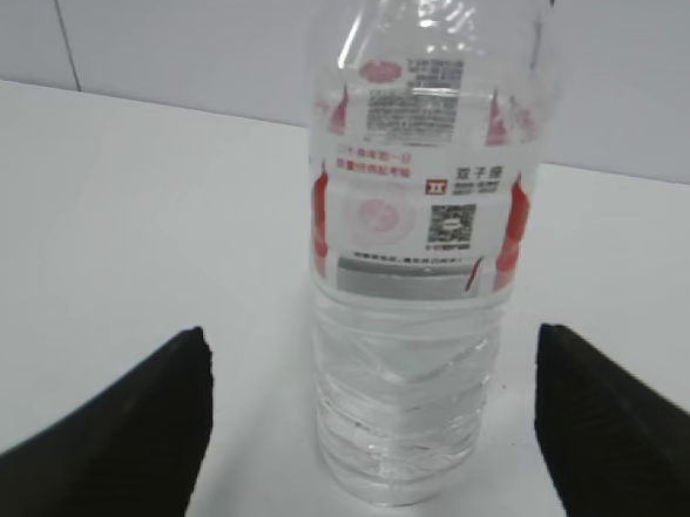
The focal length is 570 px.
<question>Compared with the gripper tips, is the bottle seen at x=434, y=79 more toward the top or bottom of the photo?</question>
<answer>Top.</answer>
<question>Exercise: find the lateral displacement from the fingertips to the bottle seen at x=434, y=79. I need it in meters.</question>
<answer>Right: 0.052 m.</answer>
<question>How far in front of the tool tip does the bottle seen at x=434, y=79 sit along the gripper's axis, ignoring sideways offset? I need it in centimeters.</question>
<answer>33.5 cm.</answer>
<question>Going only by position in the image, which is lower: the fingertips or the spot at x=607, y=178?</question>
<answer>The fingertips.</answer>
